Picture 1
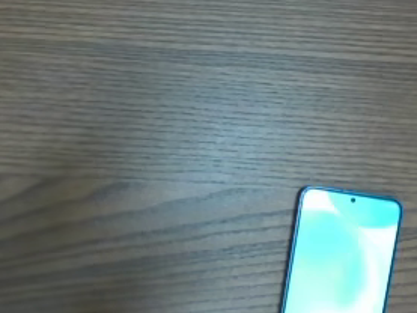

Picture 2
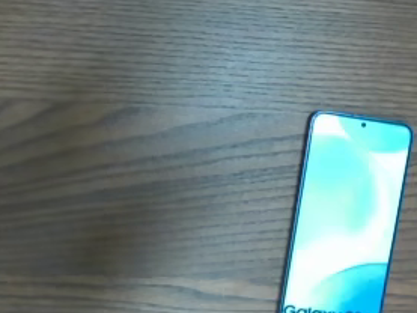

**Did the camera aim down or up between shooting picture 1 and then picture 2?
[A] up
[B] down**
B

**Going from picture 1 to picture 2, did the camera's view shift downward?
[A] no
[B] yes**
B

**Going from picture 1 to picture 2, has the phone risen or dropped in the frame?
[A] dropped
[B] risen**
B

